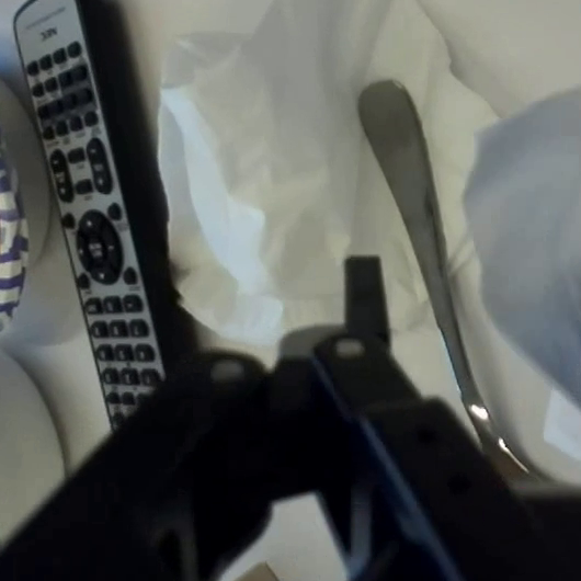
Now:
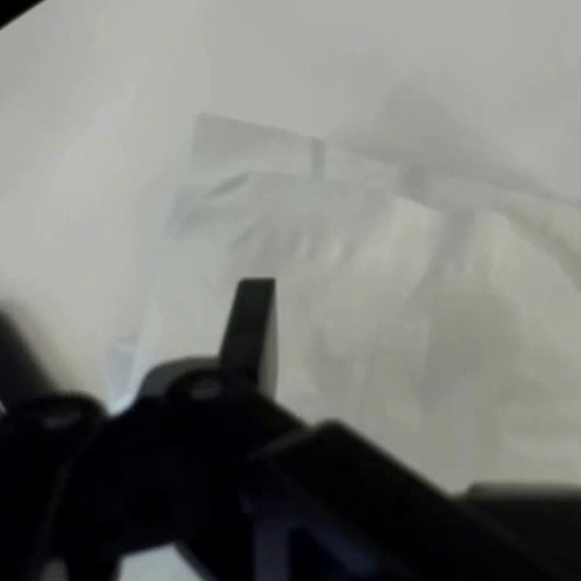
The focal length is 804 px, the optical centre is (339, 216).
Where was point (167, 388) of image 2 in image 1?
on the gripper
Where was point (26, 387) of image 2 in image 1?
[115, 67]
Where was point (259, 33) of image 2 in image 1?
out of view
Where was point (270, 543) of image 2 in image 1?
on the gripper
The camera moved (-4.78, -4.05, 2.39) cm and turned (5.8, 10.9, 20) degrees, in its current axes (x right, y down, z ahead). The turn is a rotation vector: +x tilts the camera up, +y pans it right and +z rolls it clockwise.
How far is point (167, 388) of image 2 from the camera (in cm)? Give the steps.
Match in image 1: it moves with the camera, so can't triangulate
Depth by eye ~ 11.4 cm
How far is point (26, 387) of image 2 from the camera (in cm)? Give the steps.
Match in image 1: (115, 67)
Lens distortion: small
With the camera's turn undone = (115, 67) rotated by (-5.8, -10.9, -20) degrees = (-83, 259)
Disparity in y = 259 - 387 = -128 px
Pixels from centre = 259 - 216 = 43 px
Depth = (focal length * move down - pixels from centre * move ahead) / disparity = (804 * (-4.05) - 43 * 2.39) / (-128) = (-3256.2 - 102.77) / (-128) = -3358.97 / (-128) = 26.2 cm
